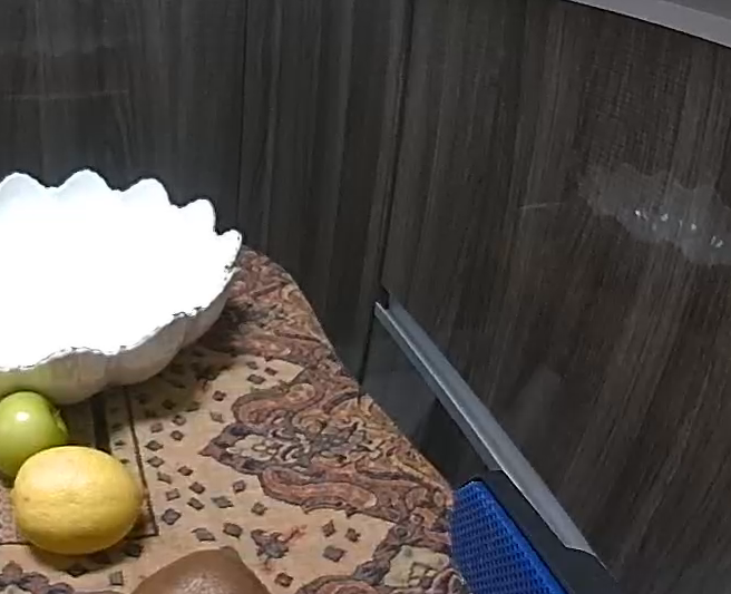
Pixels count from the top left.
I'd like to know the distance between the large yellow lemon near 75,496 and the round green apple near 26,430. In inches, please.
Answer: approximately 2.6 inches
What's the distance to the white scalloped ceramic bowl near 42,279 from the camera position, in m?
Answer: approximately 0.516 metres
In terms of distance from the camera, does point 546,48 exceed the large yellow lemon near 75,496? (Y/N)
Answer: Y
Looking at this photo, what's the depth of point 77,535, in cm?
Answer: approximately 28.0 centimetres
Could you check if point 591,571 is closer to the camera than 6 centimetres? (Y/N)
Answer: N
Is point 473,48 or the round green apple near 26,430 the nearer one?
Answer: the round green apple near 26,430
